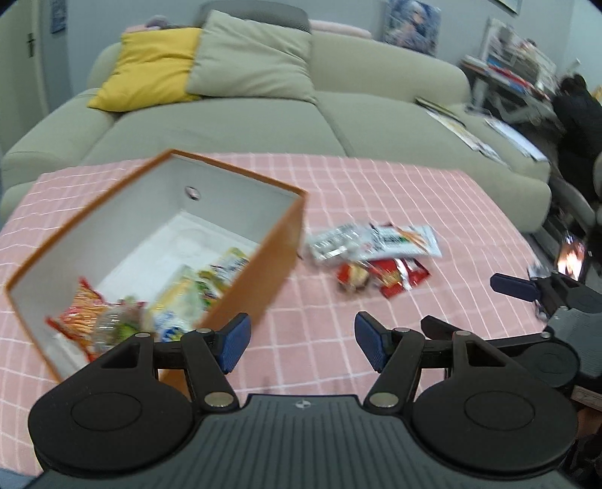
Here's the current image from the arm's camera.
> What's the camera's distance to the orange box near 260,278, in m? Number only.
0.251
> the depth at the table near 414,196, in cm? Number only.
53.1
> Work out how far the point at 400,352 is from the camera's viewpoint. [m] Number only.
0.083
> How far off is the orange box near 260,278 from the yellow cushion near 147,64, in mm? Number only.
961
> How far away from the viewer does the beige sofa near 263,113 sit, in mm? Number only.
724
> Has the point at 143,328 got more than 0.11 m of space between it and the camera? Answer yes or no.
Yes.
